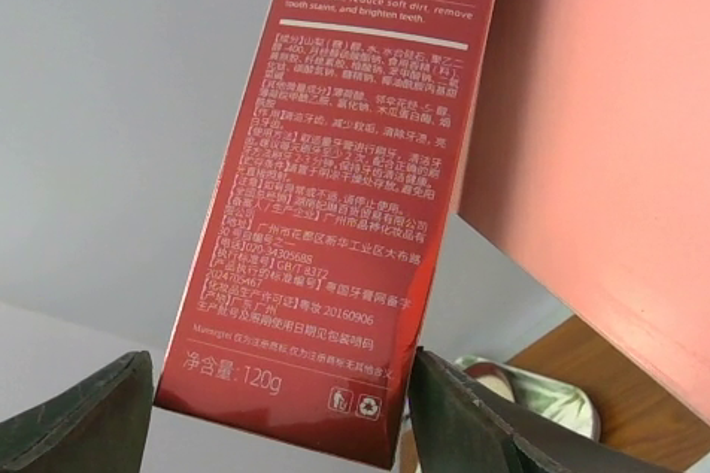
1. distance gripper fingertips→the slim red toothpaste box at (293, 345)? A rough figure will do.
I estimate 1 inch.
